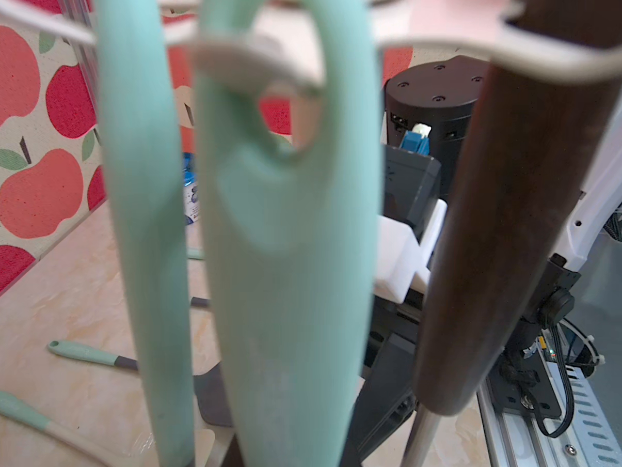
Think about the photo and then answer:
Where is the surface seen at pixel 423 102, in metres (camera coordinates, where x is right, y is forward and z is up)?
(0.056, 0.177, 0.063)

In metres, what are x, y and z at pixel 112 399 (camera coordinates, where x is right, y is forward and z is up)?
(-0.239, 0.414, -0.186)

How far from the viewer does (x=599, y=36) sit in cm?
4.6

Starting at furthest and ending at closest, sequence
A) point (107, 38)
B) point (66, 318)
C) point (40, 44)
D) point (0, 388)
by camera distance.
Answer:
point (40, 44) → point (66, 318) → point (0, 388) → point (107, 38)

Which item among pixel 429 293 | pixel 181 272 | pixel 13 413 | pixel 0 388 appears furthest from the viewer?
pixel 0 388

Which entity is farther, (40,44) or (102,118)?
(40,44)

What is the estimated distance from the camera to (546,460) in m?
0.386

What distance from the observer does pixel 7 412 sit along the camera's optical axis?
391mm

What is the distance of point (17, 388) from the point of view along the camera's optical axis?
0.420m

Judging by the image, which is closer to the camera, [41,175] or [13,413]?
[13,413]

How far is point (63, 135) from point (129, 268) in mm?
769

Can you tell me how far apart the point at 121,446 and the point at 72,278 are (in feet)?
0.976

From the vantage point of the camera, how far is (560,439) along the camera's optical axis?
0.402 m

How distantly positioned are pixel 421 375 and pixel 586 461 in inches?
16.51

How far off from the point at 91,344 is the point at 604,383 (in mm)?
659

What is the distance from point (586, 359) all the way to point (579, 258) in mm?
177

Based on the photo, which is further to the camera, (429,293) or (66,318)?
(66,318)

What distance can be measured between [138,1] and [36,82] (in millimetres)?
748

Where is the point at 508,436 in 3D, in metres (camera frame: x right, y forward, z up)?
(0.213, 0.402, -0.205)

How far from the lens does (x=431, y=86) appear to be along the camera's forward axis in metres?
0.186

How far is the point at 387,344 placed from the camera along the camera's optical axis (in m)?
0.169

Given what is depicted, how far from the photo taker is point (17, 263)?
0.584m

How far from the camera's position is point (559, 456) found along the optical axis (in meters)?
0.389
